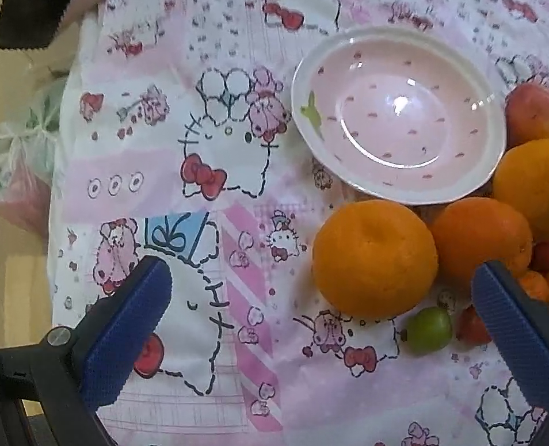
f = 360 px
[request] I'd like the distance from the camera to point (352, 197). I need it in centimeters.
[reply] Around 27.4 cm.
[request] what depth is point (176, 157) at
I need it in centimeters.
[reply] 29.0 cm, roughly.
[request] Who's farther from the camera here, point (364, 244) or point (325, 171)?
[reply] Looks like point (325, 171).
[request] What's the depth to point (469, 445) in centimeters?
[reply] 19.6 cm from the camera.
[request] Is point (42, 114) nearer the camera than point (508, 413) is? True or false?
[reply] False
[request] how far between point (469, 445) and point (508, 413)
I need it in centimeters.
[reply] It's about 3.8 cm.
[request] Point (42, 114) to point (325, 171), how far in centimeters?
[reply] Straight line: 63.5 cm.
